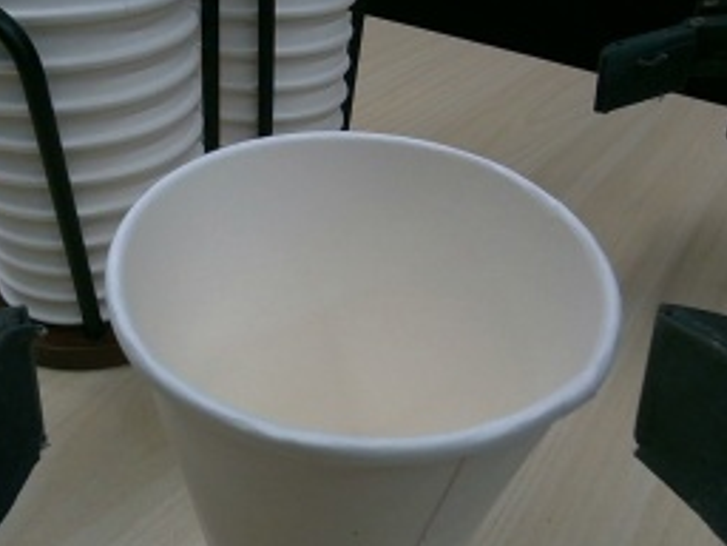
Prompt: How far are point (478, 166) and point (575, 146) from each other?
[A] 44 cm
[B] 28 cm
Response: [B] 28 cm

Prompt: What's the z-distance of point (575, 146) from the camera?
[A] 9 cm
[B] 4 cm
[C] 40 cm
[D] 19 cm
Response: [C] 40 cm

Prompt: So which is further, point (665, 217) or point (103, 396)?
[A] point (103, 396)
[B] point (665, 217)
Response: [B] point (665, 217)

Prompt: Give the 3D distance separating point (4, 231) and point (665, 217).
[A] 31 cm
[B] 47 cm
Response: [A] 31 cm

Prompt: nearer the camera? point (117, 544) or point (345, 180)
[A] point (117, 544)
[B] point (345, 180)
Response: [B] point (345, 180)

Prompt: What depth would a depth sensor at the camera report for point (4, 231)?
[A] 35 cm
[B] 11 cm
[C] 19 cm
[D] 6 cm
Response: [C] 19 cm

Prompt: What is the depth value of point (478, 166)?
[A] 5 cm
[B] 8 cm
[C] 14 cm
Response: [C] 14 cm

